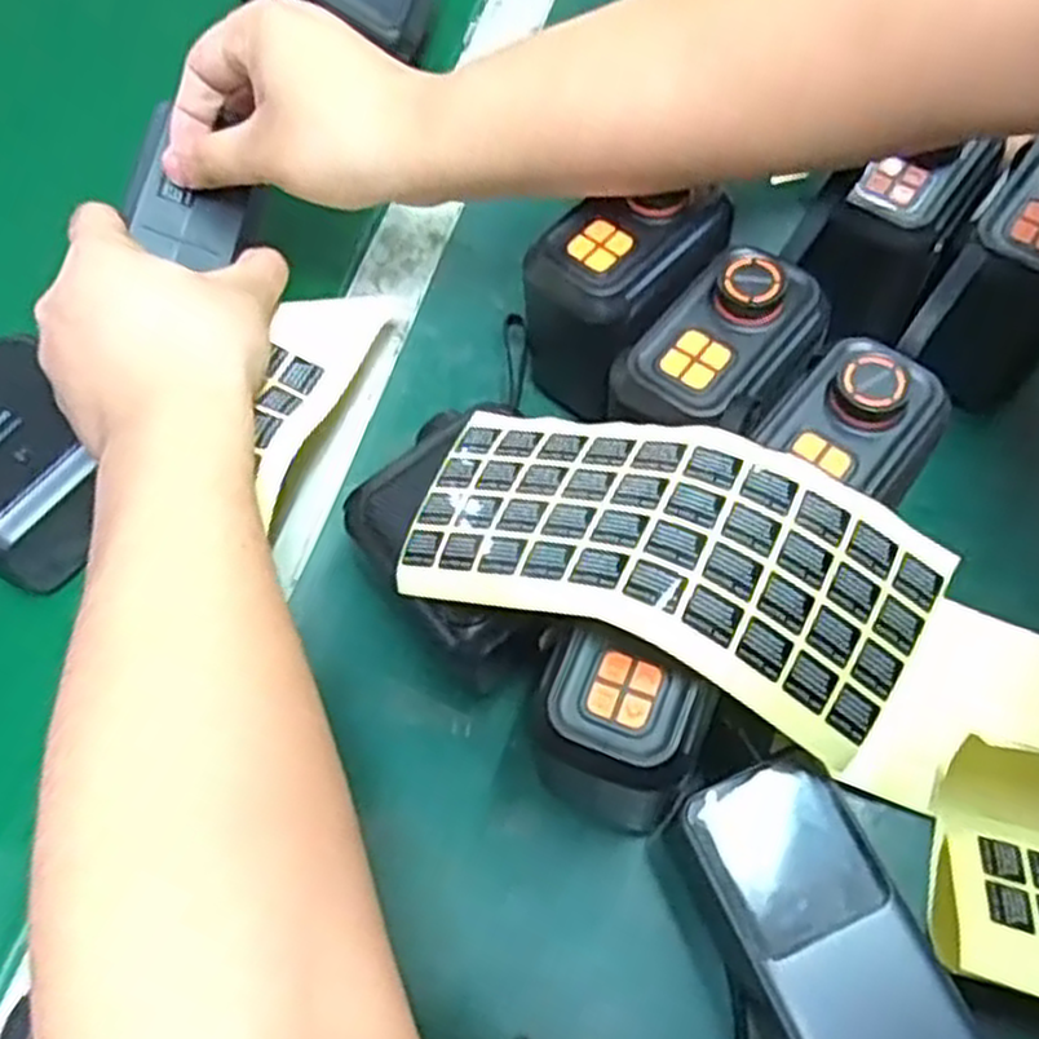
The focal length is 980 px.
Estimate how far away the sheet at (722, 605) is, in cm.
33.8
